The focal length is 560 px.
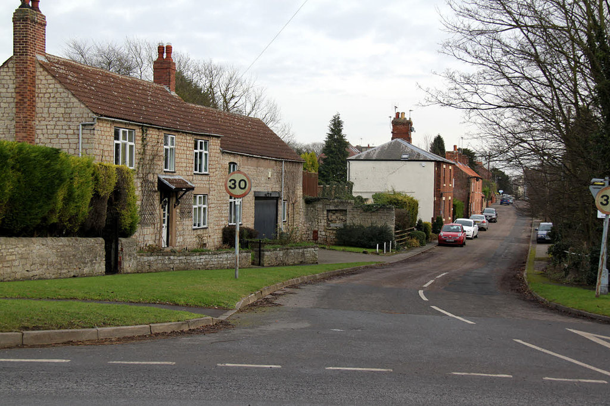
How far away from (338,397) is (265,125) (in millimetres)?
31715

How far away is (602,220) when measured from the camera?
2106cm

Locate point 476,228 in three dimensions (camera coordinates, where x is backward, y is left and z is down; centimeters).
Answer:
(-5228, -1592, 235)

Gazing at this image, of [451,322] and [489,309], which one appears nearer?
[451,322]

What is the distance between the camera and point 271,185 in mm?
33625

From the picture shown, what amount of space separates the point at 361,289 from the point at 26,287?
32.6ft

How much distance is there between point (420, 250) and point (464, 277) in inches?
578

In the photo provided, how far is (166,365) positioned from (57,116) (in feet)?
53.3

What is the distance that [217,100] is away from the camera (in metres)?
53.1

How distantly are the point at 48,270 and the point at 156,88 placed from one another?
13.5 m

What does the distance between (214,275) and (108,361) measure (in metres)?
9.94

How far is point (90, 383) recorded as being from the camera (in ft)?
22.0

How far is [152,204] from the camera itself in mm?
23062

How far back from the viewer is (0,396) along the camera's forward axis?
20.1 feet

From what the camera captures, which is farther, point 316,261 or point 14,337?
point 316,261

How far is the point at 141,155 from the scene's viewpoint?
74.7ft

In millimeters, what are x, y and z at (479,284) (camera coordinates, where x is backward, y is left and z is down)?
(-22156, -6886, 3202)

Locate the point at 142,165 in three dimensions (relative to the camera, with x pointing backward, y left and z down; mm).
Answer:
(-22719, 6580, -1504)

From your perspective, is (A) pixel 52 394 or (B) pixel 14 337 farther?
(B) pixel 14 337

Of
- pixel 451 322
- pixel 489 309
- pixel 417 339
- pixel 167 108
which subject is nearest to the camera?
pixel 417 339

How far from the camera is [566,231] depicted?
85.5ft

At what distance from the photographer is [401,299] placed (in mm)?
16328

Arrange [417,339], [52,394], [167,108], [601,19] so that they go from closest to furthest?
1. [52,394]
2. [417,339]
3. [601,19]
4. [167,108]
